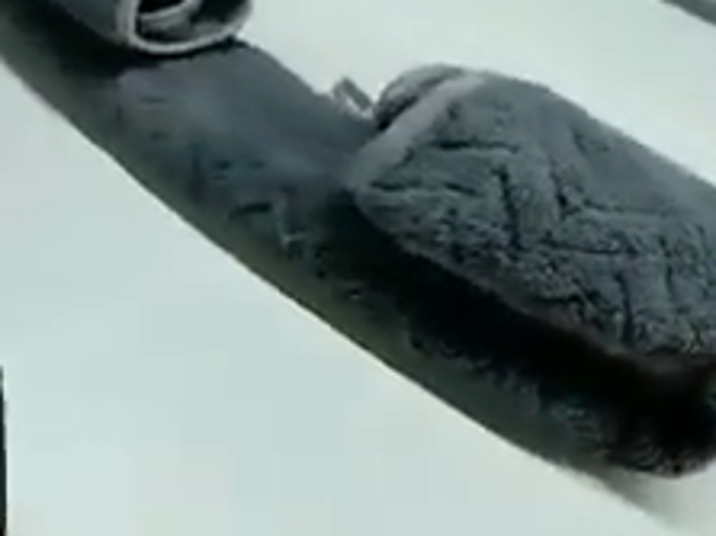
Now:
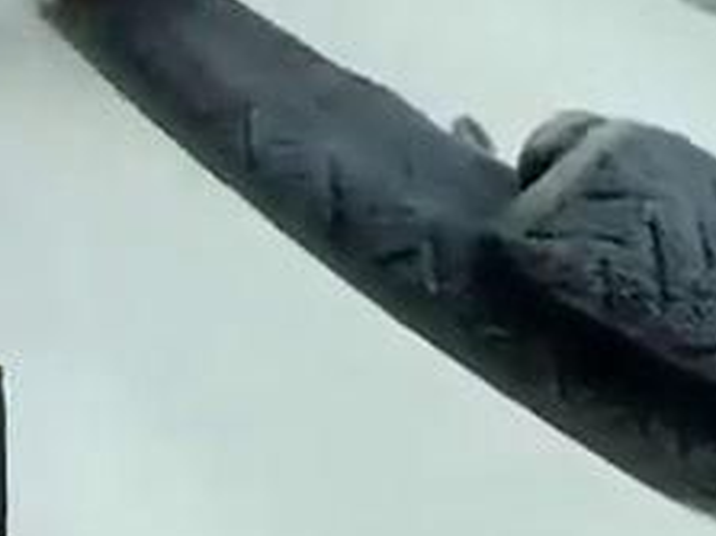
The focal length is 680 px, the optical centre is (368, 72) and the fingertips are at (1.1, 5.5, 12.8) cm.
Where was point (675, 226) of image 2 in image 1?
[527, 175]
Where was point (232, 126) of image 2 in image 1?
[105, 89]
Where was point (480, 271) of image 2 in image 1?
[335, 225]
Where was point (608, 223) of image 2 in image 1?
[457, 172]
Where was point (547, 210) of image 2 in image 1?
[394, 159]
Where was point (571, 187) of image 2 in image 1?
[420, 136]
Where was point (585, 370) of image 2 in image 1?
[438, 322]
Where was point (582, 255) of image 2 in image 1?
[430, 204]
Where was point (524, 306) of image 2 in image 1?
[378, 259]
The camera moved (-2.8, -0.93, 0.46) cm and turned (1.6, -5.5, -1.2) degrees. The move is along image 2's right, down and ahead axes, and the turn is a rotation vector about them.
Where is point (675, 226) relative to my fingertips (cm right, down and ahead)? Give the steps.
Match in image 1: (527, 175)
Lens distortion: too large to triangulate
Estimated depth ~ 19.2 cm
Right of the camera ~ 9.5 cm
Down from the camera ~ 4.8 cm
From the fingertips = (right, down, depth) - fingertips = (9.5, 4.8, 19.2) - (1.1, 5.5, 12.8) = (8.4, -0.7, 6.4) cm
Would the fingertips close on that exact spot? no
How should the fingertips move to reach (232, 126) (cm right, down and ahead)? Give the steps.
Match in image 1: (105, 89)
Lens distortion: too large to triangulate
Estimated depth ~ 25.9 cm
Right of the camera = (x - centre x) * depth / focal length = (232 - 368) * 25.9 / 680 = -5.2 cm
Down from the camera = (y - centre y) * depth / focal length = (126 - 72) * 25.9 / 680 = 2.1 cm
From the fingertips = (right, down, depth) - fingertips = (-5.2, 2.1, 25.9) - (1.1, 5.5, 12.8) = (-6.3, -3.4, 13.1) cm
Would the fingertips close on that exact spot? no
